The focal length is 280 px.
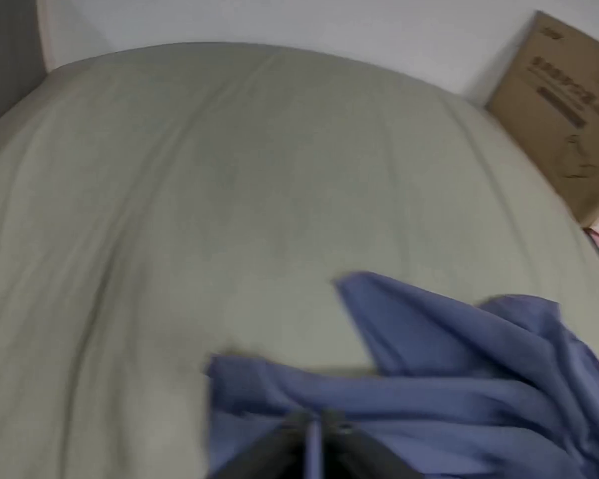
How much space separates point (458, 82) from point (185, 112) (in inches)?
36.70

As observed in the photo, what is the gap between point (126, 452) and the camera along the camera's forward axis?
0.404ft

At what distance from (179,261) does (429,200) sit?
29.8cm

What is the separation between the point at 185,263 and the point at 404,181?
28.2 cm

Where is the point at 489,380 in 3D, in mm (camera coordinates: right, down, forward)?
(154, 107, 172)

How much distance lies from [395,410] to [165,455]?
0.157 meters

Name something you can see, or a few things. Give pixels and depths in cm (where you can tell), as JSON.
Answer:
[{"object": "brown cardboard box", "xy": [584, 128]}, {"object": "olive-green sheeted bed", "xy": [157, 231], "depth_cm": 23.6}, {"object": "crumpled blue cotton short-sleeved shirt", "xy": [471, 404], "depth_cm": 16.2}]

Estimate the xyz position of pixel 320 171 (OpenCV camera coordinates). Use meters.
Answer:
(0.023, -0.079, 0.326)

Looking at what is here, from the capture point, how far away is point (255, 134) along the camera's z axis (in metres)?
0.358

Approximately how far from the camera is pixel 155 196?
0.261 metres

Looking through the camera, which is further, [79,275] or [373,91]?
[373,91]

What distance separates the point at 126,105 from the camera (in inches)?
15.13

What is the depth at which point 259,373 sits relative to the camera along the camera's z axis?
168mm

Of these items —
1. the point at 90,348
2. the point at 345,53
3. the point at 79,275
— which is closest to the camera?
the point at 90,348

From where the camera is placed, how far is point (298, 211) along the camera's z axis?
27.8cm

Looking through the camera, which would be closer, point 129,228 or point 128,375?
point 128,375

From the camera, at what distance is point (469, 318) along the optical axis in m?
0.205

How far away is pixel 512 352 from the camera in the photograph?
0.190m
